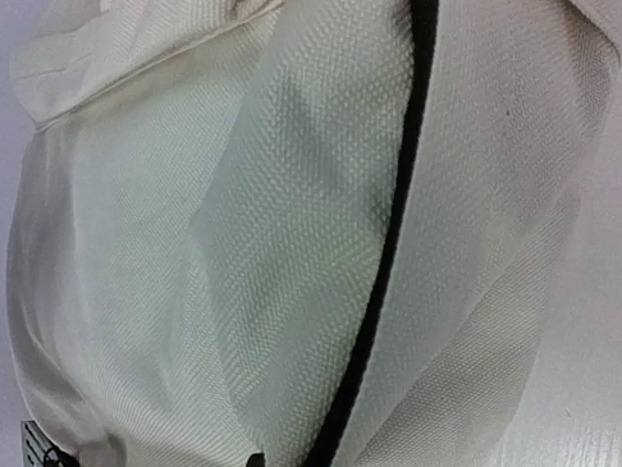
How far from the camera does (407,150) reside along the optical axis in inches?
2.89

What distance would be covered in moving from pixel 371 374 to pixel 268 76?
5.6 centimetres

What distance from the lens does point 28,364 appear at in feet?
0.64

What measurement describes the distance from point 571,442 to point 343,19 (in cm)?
17.4

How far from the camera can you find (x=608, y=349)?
14.2 centimetres

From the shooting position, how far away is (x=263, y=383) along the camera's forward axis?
0.259 ft

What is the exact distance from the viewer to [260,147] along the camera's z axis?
0.254 feet

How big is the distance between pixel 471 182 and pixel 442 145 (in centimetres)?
1.2

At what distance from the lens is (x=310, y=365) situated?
0.243ft

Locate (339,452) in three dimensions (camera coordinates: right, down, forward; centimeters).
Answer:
(0.5, 3.9, 7.3)

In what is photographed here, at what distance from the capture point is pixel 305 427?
2.82 inches

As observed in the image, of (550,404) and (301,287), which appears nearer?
(301,287)

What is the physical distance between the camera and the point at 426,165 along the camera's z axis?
0.244 ft

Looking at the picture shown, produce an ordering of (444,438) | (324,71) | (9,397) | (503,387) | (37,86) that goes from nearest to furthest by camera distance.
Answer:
(324,71) → (444,438) → (503,387) → (37,86) → (9,397)

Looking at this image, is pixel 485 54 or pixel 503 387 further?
pixel 503 387

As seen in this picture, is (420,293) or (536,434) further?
(536,434)

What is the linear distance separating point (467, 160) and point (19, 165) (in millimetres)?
678

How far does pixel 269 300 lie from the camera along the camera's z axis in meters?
0.08

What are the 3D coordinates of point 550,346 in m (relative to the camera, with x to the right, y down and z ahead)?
(0.097, 0.045, 0.157)

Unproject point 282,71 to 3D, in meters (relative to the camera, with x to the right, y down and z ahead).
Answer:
(-0.005, -0.028, 0.072)

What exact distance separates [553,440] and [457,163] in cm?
14.1

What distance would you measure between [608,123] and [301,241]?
152mm

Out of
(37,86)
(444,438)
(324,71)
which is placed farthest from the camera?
(37,86)
